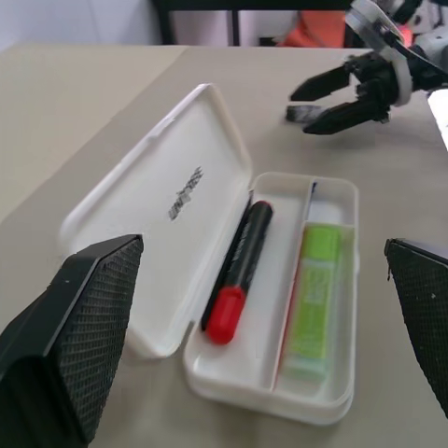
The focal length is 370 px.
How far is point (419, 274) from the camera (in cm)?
8.4
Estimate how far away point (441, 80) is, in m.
0.37
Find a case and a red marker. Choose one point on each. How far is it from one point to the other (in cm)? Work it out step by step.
Case: pixel (179, 190), depth ≈ 23.2 cm
Red marker: pixel (231, 298), depth ≈ 22.9 cm
Offset across the image ≈ 7.5 cm
Depth offset = 23.2 - 22.9 = 0.3 cm
Distance = √(offset across the image² + depth offset²) = √(7.5² + 0.3²) = 7.5 cm
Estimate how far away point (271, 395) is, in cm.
18.4
